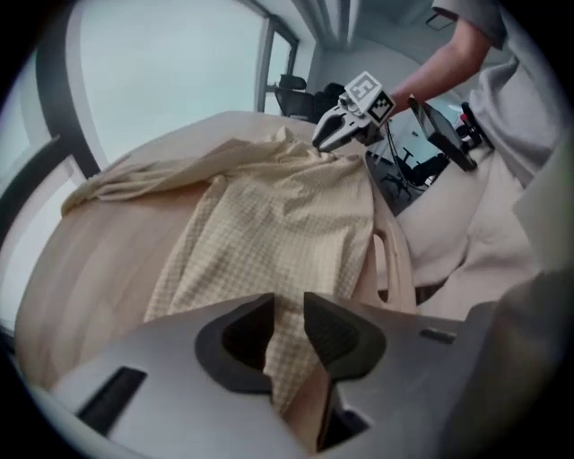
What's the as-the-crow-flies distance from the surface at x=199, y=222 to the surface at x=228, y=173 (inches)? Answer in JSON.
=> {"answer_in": 4}
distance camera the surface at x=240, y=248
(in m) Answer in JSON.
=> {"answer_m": 0.14}
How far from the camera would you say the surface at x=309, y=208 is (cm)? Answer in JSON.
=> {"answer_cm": 19}
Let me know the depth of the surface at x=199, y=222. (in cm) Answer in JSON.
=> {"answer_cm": 15}
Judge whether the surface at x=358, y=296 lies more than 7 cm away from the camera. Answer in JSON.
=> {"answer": true}
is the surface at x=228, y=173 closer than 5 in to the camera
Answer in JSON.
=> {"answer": false}
